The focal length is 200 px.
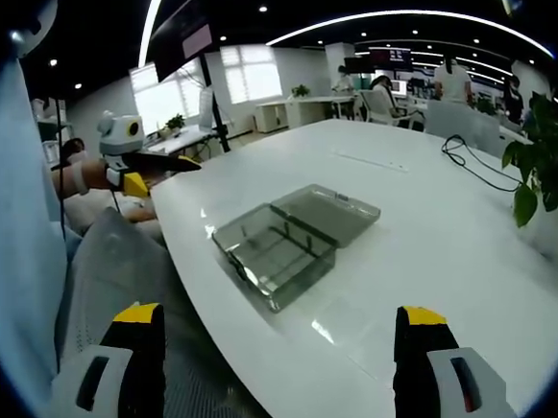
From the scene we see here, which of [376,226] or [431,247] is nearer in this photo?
[431,247]

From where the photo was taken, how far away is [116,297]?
188 millimetres

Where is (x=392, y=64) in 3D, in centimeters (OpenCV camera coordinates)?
(142.6, -186.6, 180.1)

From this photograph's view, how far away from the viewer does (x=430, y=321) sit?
66 millimetres

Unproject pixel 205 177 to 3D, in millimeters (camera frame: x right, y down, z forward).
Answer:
(-260, -111, 678)

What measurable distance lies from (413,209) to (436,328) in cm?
34.3

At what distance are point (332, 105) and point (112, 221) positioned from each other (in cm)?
433.8

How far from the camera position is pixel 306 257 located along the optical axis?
11.55 inches

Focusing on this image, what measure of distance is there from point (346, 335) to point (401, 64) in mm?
2886

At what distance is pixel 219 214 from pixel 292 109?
3782 mm

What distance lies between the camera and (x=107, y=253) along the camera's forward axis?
0.22 m

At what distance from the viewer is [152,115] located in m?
3.55

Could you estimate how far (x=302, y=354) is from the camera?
0.17m

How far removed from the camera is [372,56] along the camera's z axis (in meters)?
1.91

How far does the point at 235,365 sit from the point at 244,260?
0.547ft

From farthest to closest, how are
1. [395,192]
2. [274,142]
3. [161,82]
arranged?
[161,82] → [274,142] → [395,192]

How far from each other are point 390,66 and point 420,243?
2.75 m

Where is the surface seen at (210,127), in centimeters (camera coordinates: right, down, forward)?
(-33.9, -41.3, 91.9)

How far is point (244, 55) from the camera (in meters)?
4.05

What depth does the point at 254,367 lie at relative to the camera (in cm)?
16.8

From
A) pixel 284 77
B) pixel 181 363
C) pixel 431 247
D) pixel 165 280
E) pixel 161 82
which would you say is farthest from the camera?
pixel 284 77

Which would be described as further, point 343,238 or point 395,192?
point 395,192
